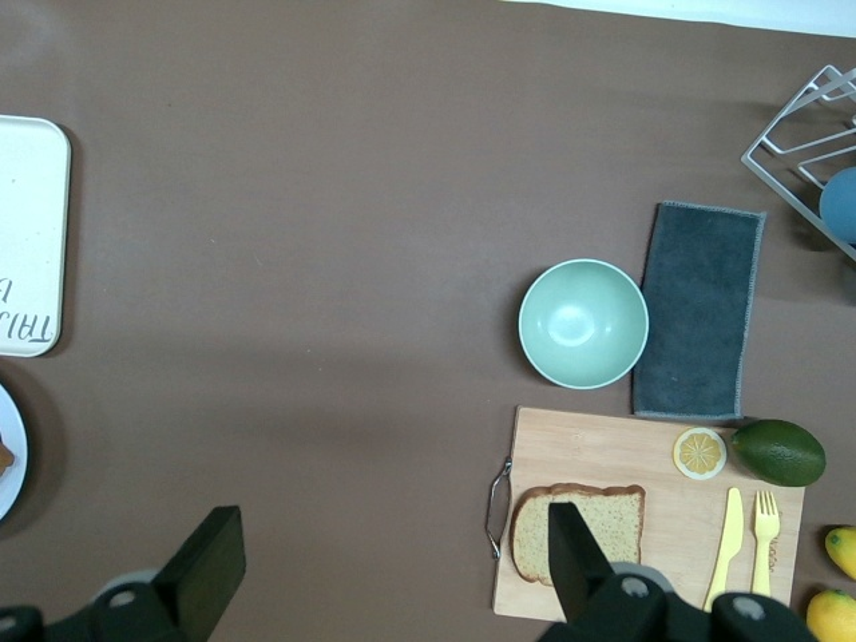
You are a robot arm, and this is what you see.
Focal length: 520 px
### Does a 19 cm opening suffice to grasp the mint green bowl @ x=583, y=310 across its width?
yes

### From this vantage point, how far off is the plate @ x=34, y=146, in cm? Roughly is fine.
The plate @ x=34, y=146 sits about 57 cm away.

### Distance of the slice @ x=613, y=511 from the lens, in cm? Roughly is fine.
Around 57 cm.

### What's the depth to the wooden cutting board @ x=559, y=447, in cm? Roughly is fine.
The camera is 57 cm from the wooden cutting board @ x=559, y=447.

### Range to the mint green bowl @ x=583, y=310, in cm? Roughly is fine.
57 cm, roughly.

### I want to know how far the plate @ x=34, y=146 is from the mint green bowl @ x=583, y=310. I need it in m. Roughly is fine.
Best guess: 0.64 m.

